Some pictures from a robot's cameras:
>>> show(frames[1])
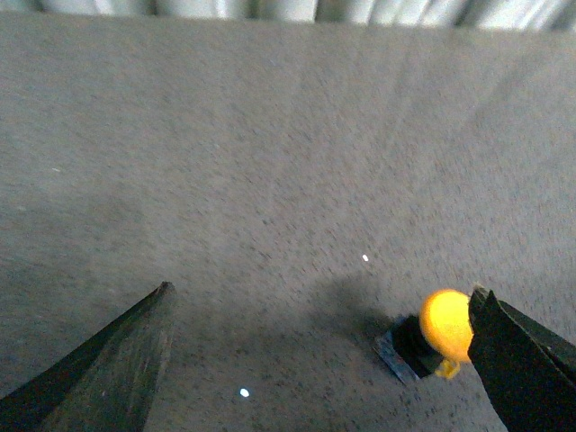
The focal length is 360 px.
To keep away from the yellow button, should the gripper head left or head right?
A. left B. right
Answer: A
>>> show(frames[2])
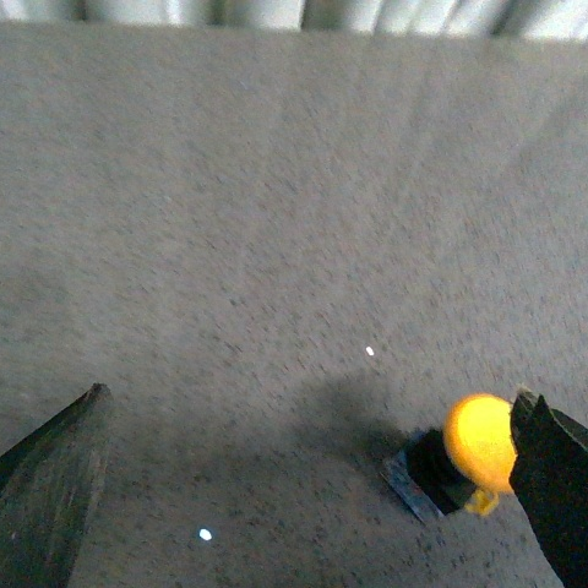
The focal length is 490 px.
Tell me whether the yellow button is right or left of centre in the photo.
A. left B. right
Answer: B
